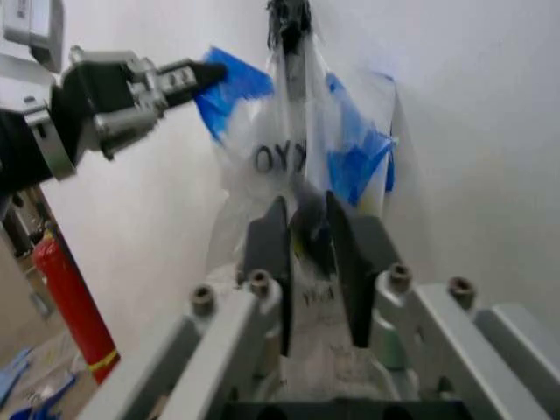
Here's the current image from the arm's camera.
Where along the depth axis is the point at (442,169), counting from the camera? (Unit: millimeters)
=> Depth: 401 mm.
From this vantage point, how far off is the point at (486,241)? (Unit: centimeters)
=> It's 41 cm away.
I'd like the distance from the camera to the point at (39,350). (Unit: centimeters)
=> Estimated at 135 cm.
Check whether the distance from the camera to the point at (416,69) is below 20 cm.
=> no
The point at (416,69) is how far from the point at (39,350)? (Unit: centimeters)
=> Straight line: 177 cm.
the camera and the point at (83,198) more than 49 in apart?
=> no
